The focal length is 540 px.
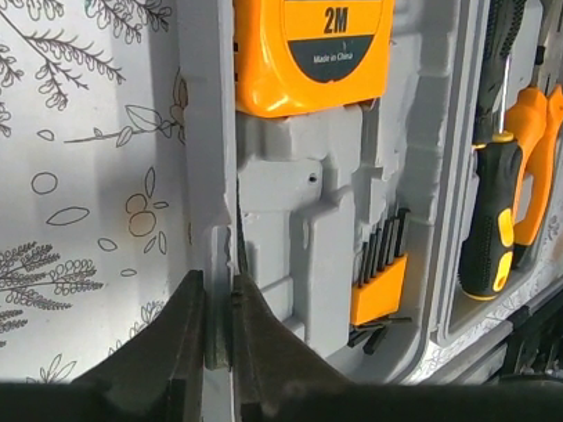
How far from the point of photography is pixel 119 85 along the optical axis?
0.438ft

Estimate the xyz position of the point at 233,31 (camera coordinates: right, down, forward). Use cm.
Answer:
(-1.1, -4.2, 12.4)

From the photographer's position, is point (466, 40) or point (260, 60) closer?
point (260, 60)

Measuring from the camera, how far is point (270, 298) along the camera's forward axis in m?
0.18

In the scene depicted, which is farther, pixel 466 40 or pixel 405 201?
pixel 405 201

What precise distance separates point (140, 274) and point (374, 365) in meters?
0.14

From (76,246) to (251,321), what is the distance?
5.9 centimetres

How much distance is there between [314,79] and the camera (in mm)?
147

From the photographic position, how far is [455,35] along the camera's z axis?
0.21 metres

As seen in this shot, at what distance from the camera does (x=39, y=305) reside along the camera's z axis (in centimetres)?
13.3

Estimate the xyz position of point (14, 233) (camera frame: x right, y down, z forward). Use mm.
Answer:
(-64, 5, 124)

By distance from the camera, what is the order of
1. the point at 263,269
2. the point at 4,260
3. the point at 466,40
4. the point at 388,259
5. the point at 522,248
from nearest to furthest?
the point at 4,260 → the point at 263,269 → the point at 466,40 → the point at 388,259 → the point at 522,248

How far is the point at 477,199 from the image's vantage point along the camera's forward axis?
0.26 meters

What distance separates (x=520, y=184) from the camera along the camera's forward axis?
0.926ft

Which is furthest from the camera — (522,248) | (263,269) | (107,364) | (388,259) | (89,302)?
(522,248)

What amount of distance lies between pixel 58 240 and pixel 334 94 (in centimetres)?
8.5

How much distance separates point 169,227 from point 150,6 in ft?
0.20

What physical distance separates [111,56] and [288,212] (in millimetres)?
76

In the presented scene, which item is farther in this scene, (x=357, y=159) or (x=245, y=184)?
(x=357, y=159)

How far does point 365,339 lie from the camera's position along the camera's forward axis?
0.25 metres

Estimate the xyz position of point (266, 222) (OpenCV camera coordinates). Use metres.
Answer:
(-0.005, 0.004, 0.173)

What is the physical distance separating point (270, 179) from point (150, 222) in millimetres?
40

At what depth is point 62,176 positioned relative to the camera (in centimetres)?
12.9
